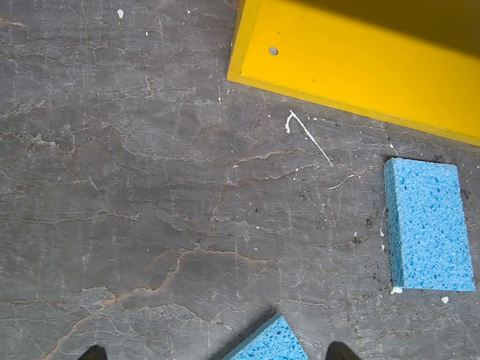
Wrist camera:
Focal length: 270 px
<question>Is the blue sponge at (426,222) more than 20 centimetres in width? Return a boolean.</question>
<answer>false</answer>
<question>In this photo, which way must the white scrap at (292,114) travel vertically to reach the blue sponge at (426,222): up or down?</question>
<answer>down</answer>
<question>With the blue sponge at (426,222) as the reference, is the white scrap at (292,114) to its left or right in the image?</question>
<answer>left</answer>
